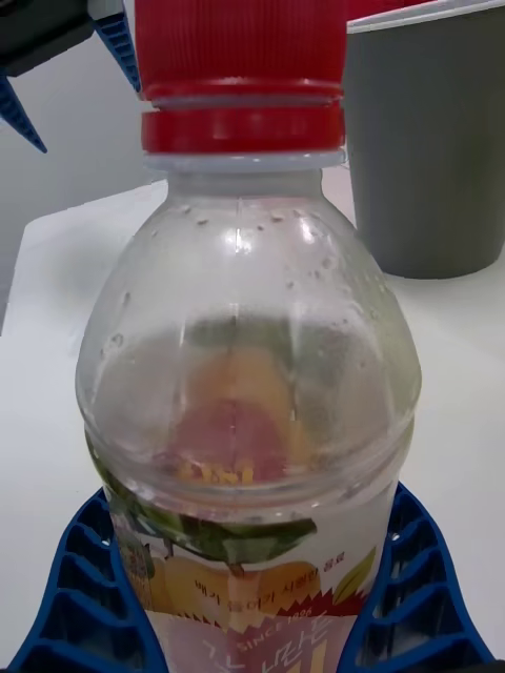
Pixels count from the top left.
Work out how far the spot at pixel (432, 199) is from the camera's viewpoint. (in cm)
about 37.4 cm
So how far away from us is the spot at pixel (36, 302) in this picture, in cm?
about 53.5 cm
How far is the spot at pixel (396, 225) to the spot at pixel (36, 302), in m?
about 0.446 m
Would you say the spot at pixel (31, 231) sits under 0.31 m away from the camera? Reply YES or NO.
NO
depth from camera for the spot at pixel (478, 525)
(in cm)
about 23.3 cm
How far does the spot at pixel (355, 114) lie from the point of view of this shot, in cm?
about 37.2 cm
